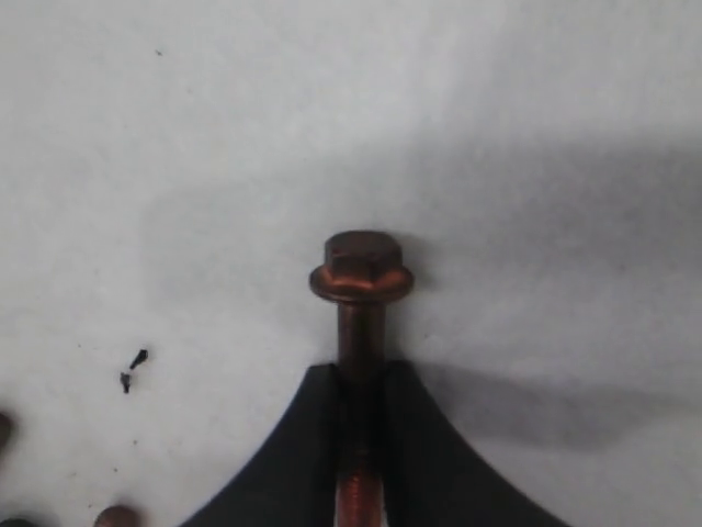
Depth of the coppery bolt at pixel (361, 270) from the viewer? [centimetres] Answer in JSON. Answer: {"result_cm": 9.6}
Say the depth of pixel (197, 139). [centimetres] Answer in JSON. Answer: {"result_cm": 10.9}
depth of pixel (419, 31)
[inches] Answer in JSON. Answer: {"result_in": 3.9}
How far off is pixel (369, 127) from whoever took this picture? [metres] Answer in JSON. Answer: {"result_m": 0.105}
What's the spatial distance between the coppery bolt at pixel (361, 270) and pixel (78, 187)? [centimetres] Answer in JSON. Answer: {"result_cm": 6.5}
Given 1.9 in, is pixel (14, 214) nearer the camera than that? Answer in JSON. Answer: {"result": false}
